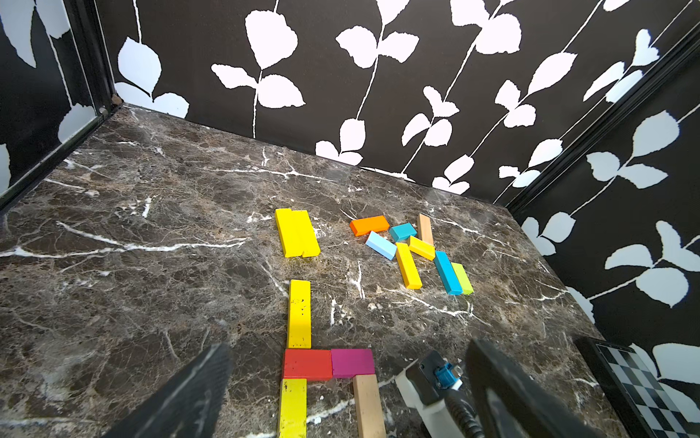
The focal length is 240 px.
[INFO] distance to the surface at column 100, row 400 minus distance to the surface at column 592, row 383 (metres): -0.244
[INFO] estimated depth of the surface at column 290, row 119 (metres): 0.606
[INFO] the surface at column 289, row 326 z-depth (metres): 0.324
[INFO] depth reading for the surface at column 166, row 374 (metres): 0.258
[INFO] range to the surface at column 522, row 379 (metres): 0.070
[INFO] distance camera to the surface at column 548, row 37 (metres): 0.550
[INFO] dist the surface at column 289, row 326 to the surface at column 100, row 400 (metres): 0.184
